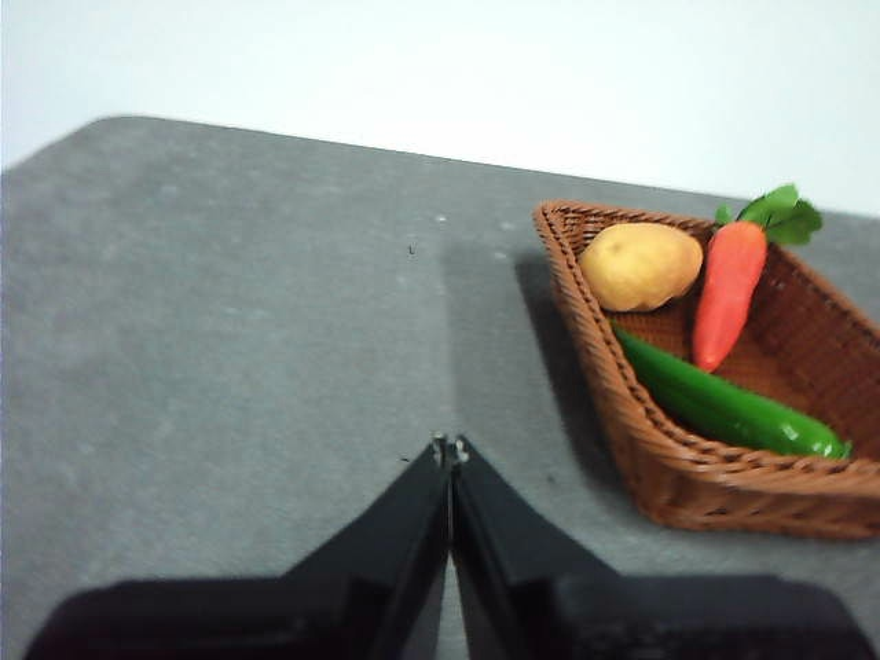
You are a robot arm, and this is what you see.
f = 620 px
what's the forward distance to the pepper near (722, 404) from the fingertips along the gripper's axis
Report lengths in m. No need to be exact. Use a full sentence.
Measured along the approach axis, the fingertips are short of the pepper near (722, 404) by 0.17 meters.
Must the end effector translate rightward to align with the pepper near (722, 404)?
Yes
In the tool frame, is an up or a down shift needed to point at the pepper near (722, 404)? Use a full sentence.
To aim directly at the pepper near (722, 404), the end effector must shift, in its own frame, down.
